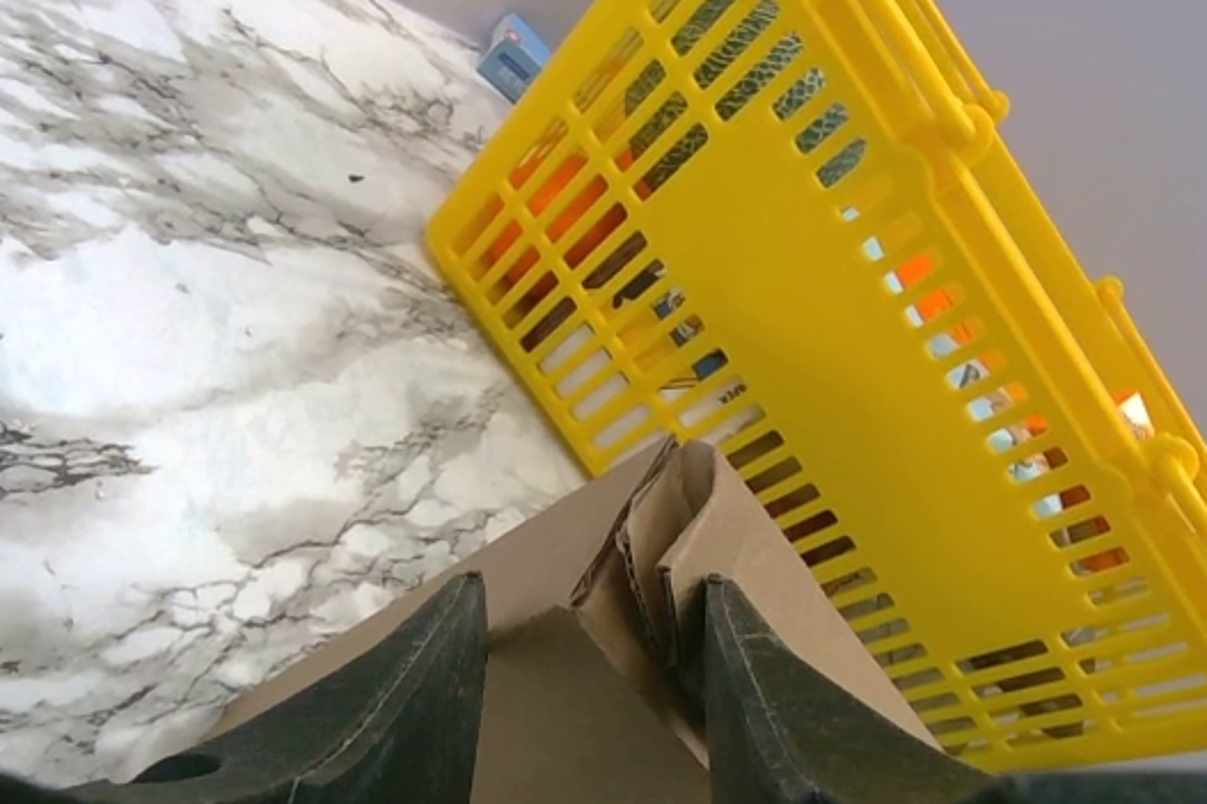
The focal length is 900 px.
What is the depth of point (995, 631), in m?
0.398
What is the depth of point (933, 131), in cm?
31.3
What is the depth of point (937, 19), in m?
0.559
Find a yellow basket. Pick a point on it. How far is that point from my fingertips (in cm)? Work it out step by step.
Where the fingertips would meet: pixel (590, 605), depth ≈ 14.9 cm
Yellow basket: pixel (752, 227), depth ≈ 36.8 cm
Ahead = object depth − fingertip depth = 36.8 − 14.9 = 21.9 cm
Right of the fingertips ≈ 5.7 cm
Down from the fingertips ≈ -12.7 cm
Straight-line distance = √(ahead² + right² + down²) = √(21.9² + 5.7² + (-12.7)²) = 25.9 cm
